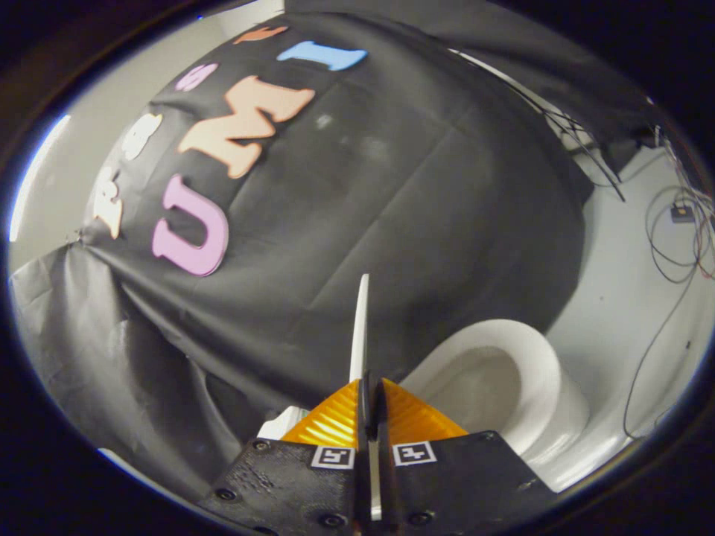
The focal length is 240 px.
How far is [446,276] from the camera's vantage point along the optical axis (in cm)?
54.2

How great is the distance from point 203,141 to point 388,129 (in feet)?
1.842

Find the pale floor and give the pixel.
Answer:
[620, 313]

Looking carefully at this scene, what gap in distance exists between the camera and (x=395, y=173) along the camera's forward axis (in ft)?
1.677

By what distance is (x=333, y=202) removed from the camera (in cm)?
53.8

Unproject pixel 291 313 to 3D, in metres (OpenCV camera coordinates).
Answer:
(-0.169, 0.132, 0.586)

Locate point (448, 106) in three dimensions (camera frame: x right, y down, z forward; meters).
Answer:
(0.229, -0.497, 0.455)

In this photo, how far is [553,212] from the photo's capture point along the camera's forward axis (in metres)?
0.483

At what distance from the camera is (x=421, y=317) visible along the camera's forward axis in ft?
1.851

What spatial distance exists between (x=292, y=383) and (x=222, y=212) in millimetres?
573

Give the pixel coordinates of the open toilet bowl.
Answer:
(486, 376)

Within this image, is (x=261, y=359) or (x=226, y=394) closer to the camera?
(x=226, y=394)

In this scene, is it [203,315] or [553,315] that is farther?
[203,315]

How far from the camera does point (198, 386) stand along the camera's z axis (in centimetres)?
44.4

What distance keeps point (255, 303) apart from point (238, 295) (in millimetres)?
55

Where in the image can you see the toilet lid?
(358, 327)

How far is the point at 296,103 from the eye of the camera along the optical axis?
1.595 ft

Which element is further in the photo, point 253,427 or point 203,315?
point 203,315

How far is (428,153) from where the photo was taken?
1.617 ft

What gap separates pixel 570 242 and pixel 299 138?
82.2 cm
